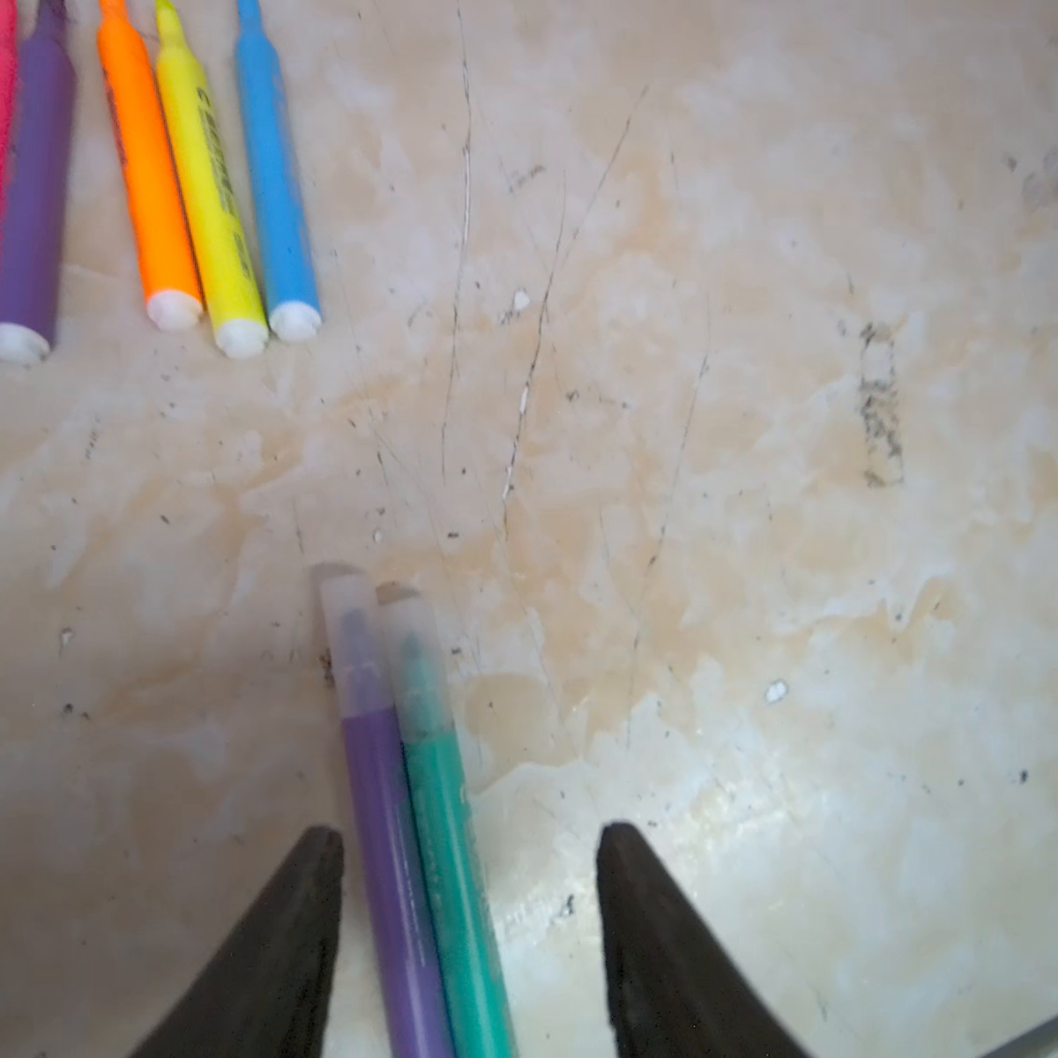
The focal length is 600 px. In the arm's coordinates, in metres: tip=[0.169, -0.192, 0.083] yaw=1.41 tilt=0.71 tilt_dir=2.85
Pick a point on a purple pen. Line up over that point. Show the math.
Purple pen: pixel (413, 986)
Spot straight below the gripper: (440, 789)
Gap right in the image ~ -0.007 m
Gap up in the image ~ -0.043 m
Image right, in the arm's axes = (cos(yaw), sin(yaw)) = (cos(1.41), sin(1.41)) = (0.160, 0.987)
Image up, in the arm's axes = (-sin(yaw), cos(yaw)) = (-0.987, 0.160)
Move = gap right * image right + gap up * image up = -0.007 * (0.160, 0.987) + (-0.043) * (-0.987, 0.160) = (0.041, -0.014) m
Target = tip + move = (0.169, -0.192) + (0.041, -0.014) = (0.210, -0.206) m
Length of the move = sqrt(0.041**2 + (-0.014)**2) = 0.043 m
Lined up before moving (within 0.02 m)? 0.043 >= 0.02, so no
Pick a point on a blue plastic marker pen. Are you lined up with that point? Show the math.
Blue plastic marker pen: pixel (283, 236)
Spot straight below the gripper: (440, 789)
Gap right in the image ~ -0.049 m
Gap up in the image ~ 0.149 m
Image right, in the arm's axes = (cos(yaw), sin(yaw)) = (cos(1.41), sin(1.41)) = (0.160, 0.987)
Image up, in the arm's axes = (-sin(yaw), cos(yaw)) = (-0.987, 0.160)
Move = gap right * image right + gap up * image up = -0.049 * (0.160, 0.987) + 0.149 * (-0.987, 0.160) = (-0.155, -0.025) m
Target = tip + move = (0.169, -0.192) + (-0.155, -0.025) = (0.014, -0.217) m
Length of the move = sqrt((-0.155)**2 + (-0.025)**2) = 0.157 m
Lined up (within 0.02 m)? 0.157 >= 0.02, so no
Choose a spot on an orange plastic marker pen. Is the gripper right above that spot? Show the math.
Orange plastic marker pen: pixel (130, 82)
Spot straight below the gripper: (440, 789)
Gap right in the image ~ -0.099 m
Gap up in the image ~ 0.198 m
Image right, in the arm's axes = (cos(yaw), sin(yaw)) = (cos(1.41), sin(1.41)) = (0.160, 0.987)
Image up, in the arm's axes = (-sin(yaw), cos(yaw)) = (-0.987, 0.160)
Move = gap right * image right + gap up * image up = -0.099 * (0.160, 0.987) + 0.198 * (-0.987, 0.160) = (-0.211, -0.066) m
Target = tip + move = (0.169, -0.192) + (-0.211, -0.066) = (-0.042, -0.258) m
Length of the move = sqrt((-0.211)**2 + (-0.066)**2) = 0.221 m
Lined up (within 0.02 m)? 0.221 >= 0.02, so no
